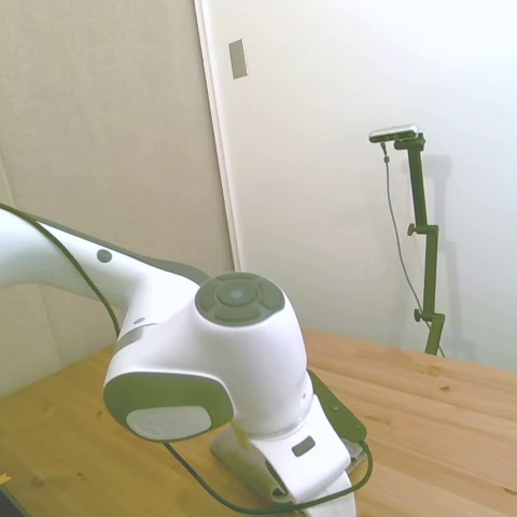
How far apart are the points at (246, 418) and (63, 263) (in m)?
0.221
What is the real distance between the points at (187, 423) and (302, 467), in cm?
10.7
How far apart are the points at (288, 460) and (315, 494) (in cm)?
3.9
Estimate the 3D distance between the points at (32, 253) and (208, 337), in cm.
17.9
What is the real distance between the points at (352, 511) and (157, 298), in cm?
26.5
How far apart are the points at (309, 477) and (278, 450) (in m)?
0.034
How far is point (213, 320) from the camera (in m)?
0.315
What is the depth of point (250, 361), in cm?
32.6
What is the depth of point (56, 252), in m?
0.385
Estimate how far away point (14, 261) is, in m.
0.356
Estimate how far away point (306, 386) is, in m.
0.386
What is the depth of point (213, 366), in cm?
33.2
